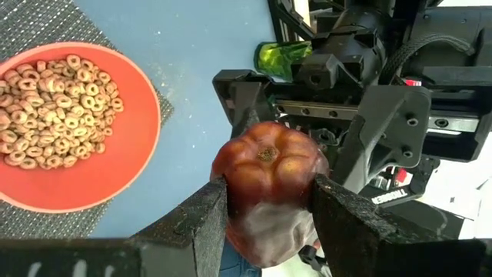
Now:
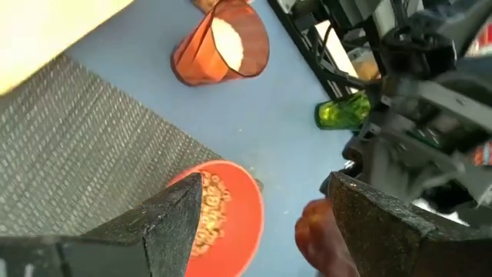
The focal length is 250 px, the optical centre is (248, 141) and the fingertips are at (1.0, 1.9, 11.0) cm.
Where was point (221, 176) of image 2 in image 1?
[113, 76]
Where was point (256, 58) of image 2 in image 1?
out of view
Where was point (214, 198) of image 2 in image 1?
[96, 102]
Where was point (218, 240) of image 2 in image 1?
[94, 155]
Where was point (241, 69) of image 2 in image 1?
out of view
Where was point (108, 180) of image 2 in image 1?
out of view
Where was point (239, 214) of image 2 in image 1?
[129, 130]
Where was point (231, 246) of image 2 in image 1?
[110, 165]
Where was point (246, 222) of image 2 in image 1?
[136, 142]
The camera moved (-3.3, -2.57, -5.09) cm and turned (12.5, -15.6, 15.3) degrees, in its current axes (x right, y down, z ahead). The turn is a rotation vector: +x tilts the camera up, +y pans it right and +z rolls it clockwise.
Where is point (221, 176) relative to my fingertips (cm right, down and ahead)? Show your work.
In image 1: (113, 76)
Lens distortion: small
Corrected for the turn = (113, 76) rotated by (-12.5, 15.6, -15.3) degrees = (189, 160)
Shift in x = 189 - 221 = -32 px
Pixels from centre = 189 - 248 = -59 px
Depth = (focal length * move right - pixels from centre * move ahead) / shift = (250 * (-3.3) - (-59) * (-5.09)) / (-32) = (-825 - 300.31) / (-32) = -1125.31 / (-32) = 35.2 cm
Right of the camera = (x - centre x) * depth / focal length = (221 - 248) * 35.2 / 250 = -3.8 cm
Down from the camera = (y - centre y) * depth / focal length = (176 - 141) * 35.2 / 250 = 4.9 cm
From the fingertips = (right, down, depth) - fingertips = (-3.8, 4.9, 35.2) - (1.0, 1.9, 11.0) = (-4.8, 3.0, 24.2) cm
Is that point where the fingertips would close? no
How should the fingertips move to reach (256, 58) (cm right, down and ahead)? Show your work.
In image 1: out of view, so can't triangulate
Depth by eye ≈ 31.0 cm
Right of the camera = (x - centre x) * depth / focal length = (256 - 248) * 31.0 / 250 = 1.0 cm
Down from the camera = (y - centre y) * depth / focal length = (58 - 141) * 31.0 / 250 = -10.3 cm
From the fingertips = (right, down, depth) - fingertips = (1.0, -10.3, 31.0) - (1.0, 1.9, 11.0) = (0.0, -12.2, 20.0) cm
Is that point where the fingertips would close? no
